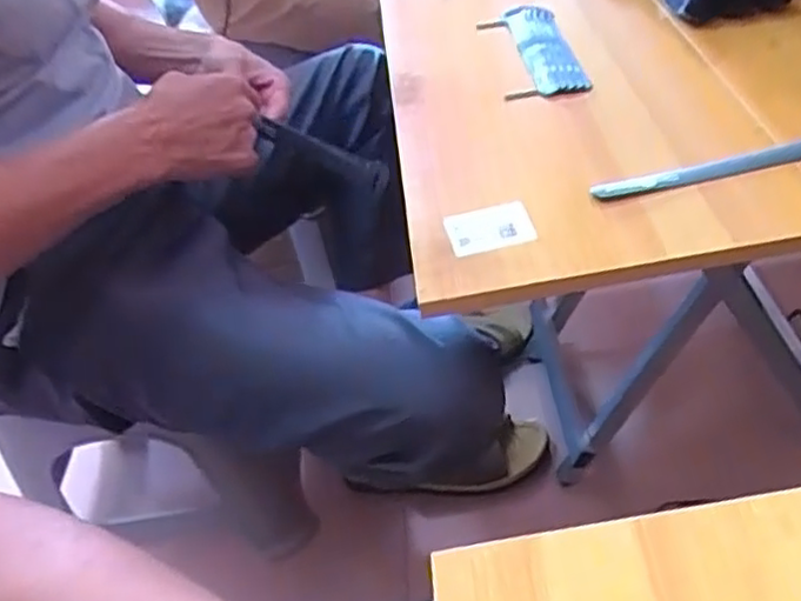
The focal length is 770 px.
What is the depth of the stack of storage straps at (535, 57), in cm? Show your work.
Endpoints: (514, 7), (551, 97)
Physical size ≈ 10.0 cm
Apparent size = √((551 - 514)² + (97 - 7)²) = 97 px
Distance from the camera = focal length · physical size / apparent size = 770 · 10.0 / 97 = 79.4 cm
